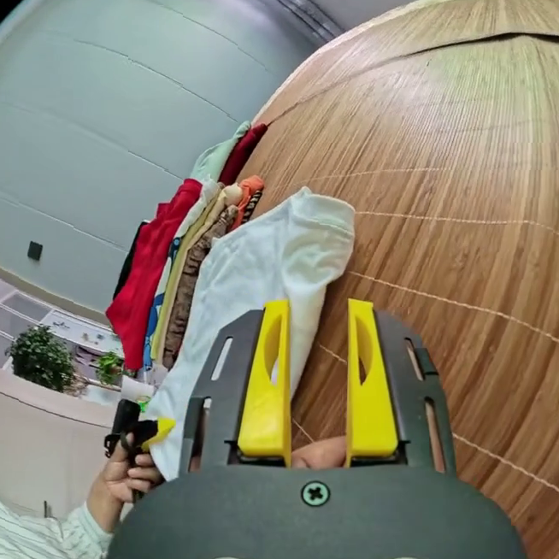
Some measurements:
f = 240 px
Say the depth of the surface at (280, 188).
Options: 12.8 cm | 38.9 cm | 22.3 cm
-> 38.9 cm
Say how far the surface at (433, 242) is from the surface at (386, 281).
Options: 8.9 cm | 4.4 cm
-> 4.4 cm
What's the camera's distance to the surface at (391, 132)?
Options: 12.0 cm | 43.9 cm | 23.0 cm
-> 23.0 cm
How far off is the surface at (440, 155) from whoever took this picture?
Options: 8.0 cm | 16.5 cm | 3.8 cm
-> 16.5 cm
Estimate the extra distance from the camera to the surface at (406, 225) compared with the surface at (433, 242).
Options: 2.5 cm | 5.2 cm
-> 2.5 cm
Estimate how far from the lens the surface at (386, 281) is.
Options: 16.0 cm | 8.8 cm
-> 16.0 cm
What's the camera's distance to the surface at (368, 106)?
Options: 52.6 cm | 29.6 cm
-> 29.6 cm
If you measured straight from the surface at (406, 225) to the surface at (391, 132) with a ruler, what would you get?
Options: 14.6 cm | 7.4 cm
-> 14.6 cm
